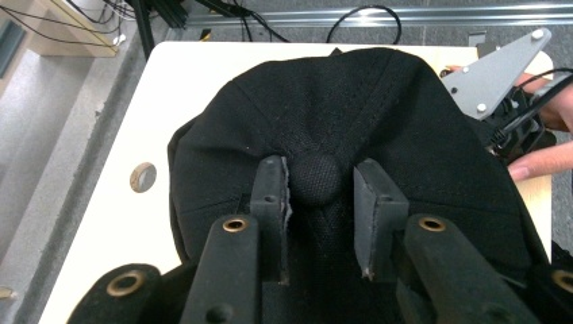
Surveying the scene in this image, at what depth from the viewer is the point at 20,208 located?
1.327 metres

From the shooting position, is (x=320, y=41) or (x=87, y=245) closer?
(x=87, y=245)

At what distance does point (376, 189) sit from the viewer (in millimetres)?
83

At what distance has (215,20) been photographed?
135.5 centimetres

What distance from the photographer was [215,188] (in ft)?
0.392

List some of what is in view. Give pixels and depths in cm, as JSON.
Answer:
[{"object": "cap", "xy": [406, 127], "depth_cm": 12.6}]

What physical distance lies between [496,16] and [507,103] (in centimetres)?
104.3

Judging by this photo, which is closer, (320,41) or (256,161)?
(256,161)

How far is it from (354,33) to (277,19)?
1.134 ft

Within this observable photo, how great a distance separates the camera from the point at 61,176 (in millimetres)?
1325

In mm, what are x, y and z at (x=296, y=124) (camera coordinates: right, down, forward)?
(4, -14, 114)

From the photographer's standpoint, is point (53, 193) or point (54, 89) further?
point (54, 89)

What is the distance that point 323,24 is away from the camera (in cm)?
118.9

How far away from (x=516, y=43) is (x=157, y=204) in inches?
17.38

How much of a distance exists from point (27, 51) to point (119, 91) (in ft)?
2.639

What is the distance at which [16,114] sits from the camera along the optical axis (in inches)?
60.69

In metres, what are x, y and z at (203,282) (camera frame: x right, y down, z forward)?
(-0.016, 0.023, 0.056)

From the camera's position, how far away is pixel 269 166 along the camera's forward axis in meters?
0.099
